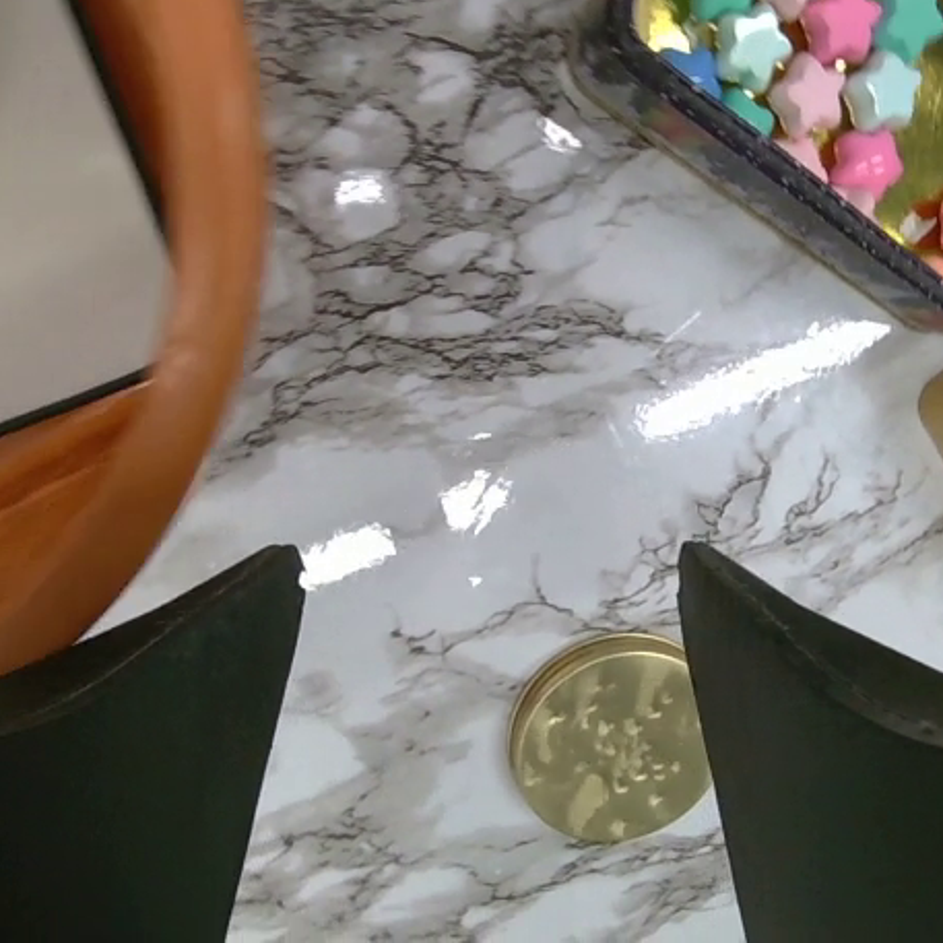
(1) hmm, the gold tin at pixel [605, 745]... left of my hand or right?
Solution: right
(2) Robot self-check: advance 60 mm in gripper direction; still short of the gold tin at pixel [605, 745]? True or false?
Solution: false
